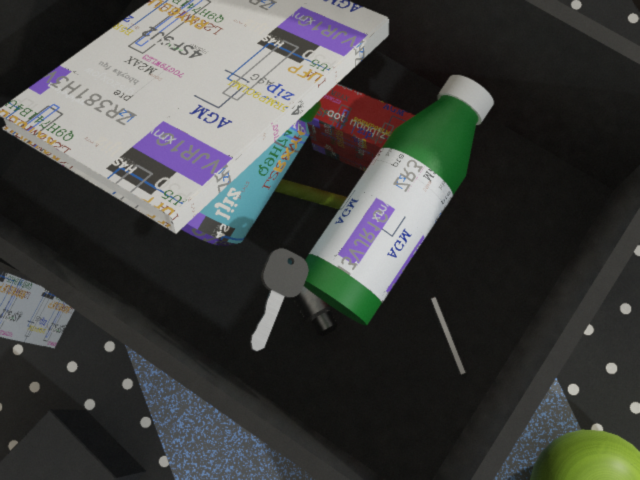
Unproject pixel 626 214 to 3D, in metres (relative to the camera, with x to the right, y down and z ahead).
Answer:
(0.156, -0.013, 0.436)

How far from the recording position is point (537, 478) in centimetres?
50.4

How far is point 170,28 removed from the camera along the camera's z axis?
47.4 centimetres

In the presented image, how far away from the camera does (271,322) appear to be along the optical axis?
1.471 feet

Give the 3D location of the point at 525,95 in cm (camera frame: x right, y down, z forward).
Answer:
(12.7, -8.9, 52.8)

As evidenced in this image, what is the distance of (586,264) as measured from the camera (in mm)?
468

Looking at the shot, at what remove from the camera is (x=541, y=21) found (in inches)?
17.29

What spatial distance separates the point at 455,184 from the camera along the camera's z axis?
47.9 cm

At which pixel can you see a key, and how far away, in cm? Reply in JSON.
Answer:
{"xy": [280, 287], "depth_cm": 45.3}

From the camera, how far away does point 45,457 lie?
1.655ft

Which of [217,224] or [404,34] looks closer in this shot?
[217,224]

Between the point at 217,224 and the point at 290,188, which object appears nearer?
the point at 217,224

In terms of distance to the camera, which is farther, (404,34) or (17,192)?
(17,192)

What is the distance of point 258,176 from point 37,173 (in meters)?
0.20

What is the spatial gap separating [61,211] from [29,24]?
0.13 m

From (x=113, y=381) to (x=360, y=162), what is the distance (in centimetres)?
22.2

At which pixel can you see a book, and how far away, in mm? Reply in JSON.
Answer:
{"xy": [190, 95], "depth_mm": 438}

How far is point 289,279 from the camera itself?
456 mm

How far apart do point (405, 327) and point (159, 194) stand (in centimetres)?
23.0
